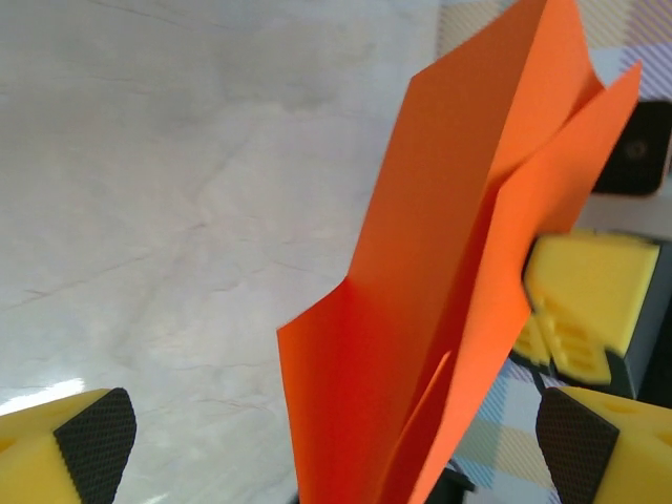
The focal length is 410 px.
Q1. How far does the camera sit from the point at (288, 61)? [cm] Tell me briefly.
A1. Roughly 30.8 cm.

Q2. How far off is the point at (68, 402) from whoever took this picture? [cm] Tell me briefly.
A2. Depth: 8.3 cm.

Q3. Determine whether the point at (117, 438) or the point at (214, 195) is closer to the camera. Tell me briefly.
A3. Pretty sure it's the point at (117, 438).

